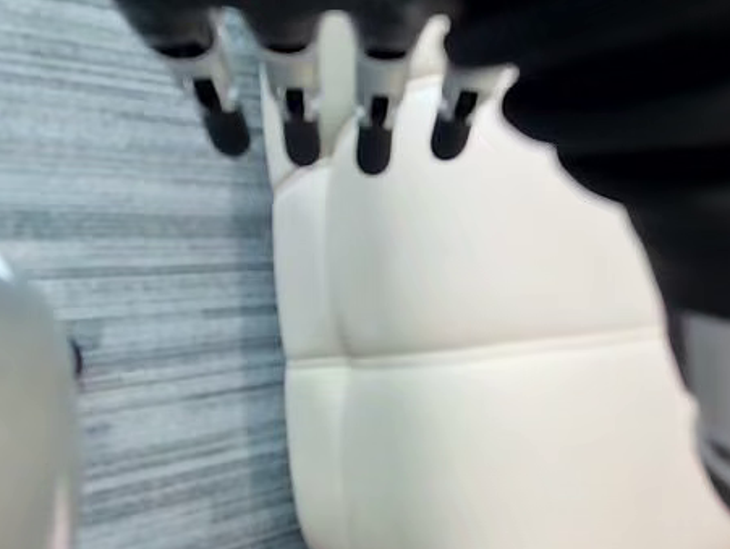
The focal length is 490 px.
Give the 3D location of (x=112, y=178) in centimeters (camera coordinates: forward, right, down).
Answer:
(56.1, -29.3, -11.1)

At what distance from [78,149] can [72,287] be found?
0.155m

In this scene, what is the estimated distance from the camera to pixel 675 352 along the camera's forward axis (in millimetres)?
114

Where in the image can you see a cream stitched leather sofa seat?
(481,391)

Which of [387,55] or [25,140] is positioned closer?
[387,55]

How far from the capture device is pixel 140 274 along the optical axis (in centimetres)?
56.7

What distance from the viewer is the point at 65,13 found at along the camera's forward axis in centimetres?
55.1

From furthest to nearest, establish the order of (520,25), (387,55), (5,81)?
(5,81), (387,55), (520,25)

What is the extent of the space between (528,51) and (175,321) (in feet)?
1.898

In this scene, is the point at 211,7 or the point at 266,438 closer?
the point at 211,7

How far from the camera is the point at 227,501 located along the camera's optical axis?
0.600 m

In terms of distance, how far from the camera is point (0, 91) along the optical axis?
0.515 meters

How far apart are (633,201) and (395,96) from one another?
7.8 centimetres

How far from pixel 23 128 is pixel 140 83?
13.7 centimetres

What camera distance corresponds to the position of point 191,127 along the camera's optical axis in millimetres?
611

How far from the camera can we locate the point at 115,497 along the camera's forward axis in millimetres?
543

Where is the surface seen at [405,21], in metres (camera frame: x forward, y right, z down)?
(0.079, 0.007, -0.042)

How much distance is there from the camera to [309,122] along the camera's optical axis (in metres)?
0.135
